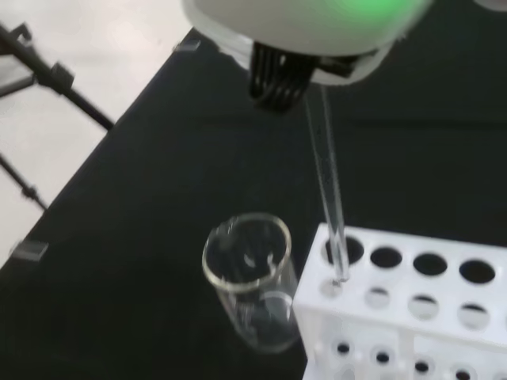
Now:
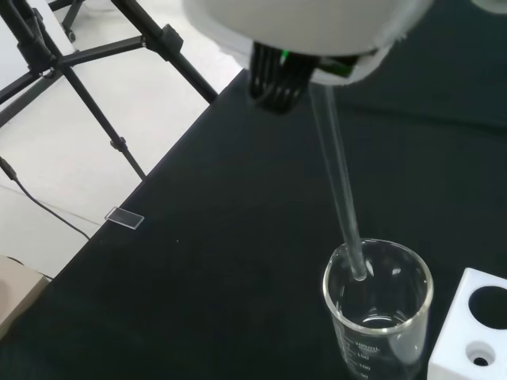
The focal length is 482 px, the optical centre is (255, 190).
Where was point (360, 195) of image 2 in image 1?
[249, 191]
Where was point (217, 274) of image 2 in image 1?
[122, 281]
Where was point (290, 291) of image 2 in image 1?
[191, 283]
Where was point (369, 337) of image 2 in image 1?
[244, 294]
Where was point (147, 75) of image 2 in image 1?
[60, 125]
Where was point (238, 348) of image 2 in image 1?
[146, 342]
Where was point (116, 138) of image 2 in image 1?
[27, 187]
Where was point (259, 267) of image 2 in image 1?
[162, 268]
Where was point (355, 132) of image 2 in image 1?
[241, 139]
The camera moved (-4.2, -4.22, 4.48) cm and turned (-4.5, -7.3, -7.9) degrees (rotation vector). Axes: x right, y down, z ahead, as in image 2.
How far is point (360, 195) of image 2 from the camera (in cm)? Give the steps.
In image 1: (249, 191)
Lens distortion: small
Without the rotation = (249, 191) rotated by (4.5, 7.3, 7.9) degrees = (313, 156)
Disparity in x = 313 - 360 = -47 px
Pixels from centre = 313 - 255 = 58 px
Depth = (focal length · move right - pixels from centre · move ahead) / disparity = (482 · (-4.2) - 58 · 4.48) / (-47) = (-2024.4 - 259.84) / (-47) = -2284.24 / (-47) = 48.6 cm
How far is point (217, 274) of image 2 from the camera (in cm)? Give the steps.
In image 1: (122, 281)
Lens distortion: small
Without the rotation = (122, 281) rotated by (4.5, 7.3, 7.9) degrees = (179, 226)
Disparity in y = 226 - 274 = -48 px
Pixels from centre = 226 - 190 = 36 px
Depth = (focal length · move down - pixels from centre · move ahead) / disparity = (482 · (-4.22) - 36 · 4.48) / (-48) = (-2034.04 - 161.28) / (-48) = -2195.32 / (-48) = 45.7 cm
